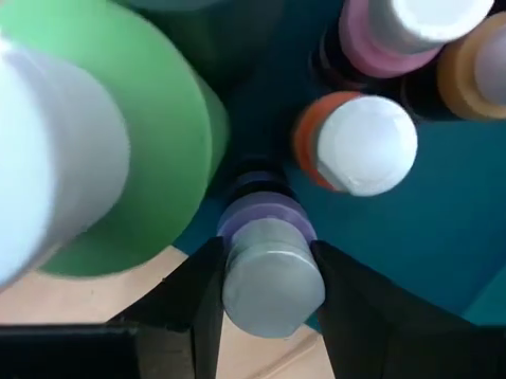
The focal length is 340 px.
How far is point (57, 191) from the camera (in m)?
0.032
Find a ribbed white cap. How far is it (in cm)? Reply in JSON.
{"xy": [365, 143], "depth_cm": 9.0}
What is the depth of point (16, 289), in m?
0.213
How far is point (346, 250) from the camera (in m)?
0.203
